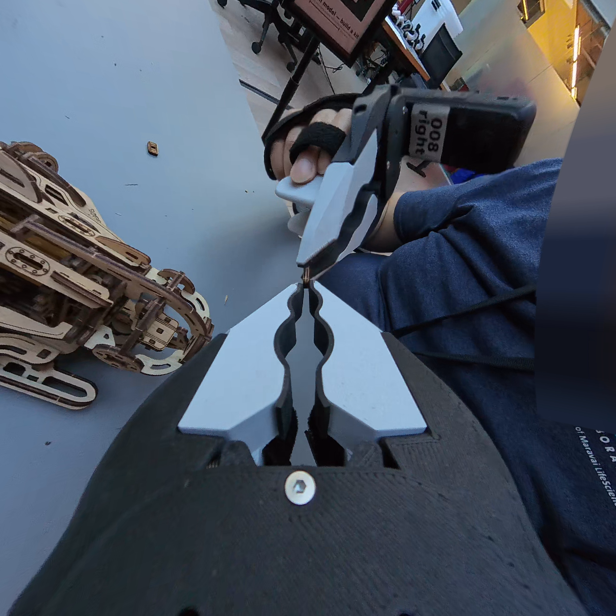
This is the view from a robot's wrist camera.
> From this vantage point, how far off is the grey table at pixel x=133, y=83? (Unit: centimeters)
about 25.7cm
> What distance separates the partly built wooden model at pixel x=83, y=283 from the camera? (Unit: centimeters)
about 10.7cm
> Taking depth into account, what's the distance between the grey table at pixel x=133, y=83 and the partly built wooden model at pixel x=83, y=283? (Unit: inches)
about 10.8in
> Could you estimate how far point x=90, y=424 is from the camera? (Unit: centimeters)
about 14.9cm
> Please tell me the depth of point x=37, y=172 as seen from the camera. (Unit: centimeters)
about 13.0cm
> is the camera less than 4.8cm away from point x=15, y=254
no
